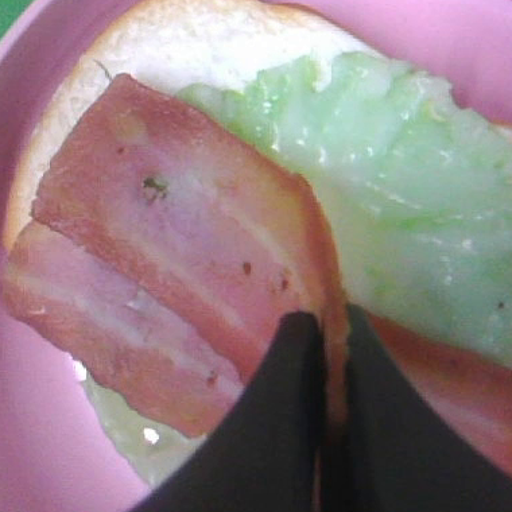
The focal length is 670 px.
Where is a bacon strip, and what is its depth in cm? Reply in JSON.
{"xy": [131, 342], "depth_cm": 15.9}
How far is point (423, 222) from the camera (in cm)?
15.6
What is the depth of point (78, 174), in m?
0.155
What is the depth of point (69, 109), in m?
0.178
